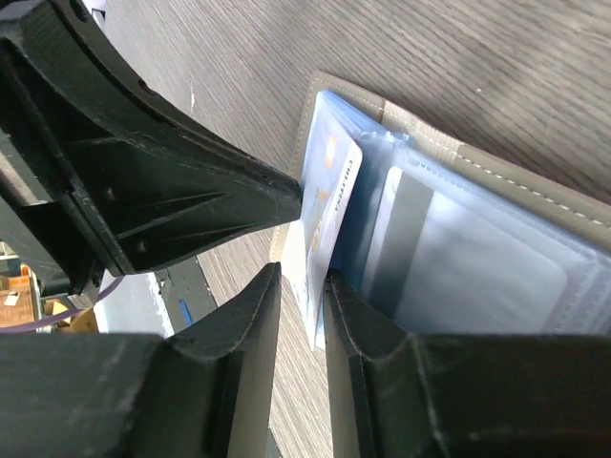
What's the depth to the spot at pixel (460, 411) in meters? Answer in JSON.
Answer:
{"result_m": 0.030}
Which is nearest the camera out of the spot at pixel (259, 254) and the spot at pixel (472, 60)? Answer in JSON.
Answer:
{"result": "spot at pixel (472, 60)"}
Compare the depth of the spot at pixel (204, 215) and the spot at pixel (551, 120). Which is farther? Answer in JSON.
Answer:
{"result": "spot at pixel (204, 215)"}
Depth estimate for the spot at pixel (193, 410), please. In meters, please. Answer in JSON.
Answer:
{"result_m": 0.051}
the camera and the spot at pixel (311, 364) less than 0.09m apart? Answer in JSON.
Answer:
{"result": false}
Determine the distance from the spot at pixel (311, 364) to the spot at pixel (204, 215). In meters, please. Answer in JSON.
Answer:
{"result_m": 0.097}
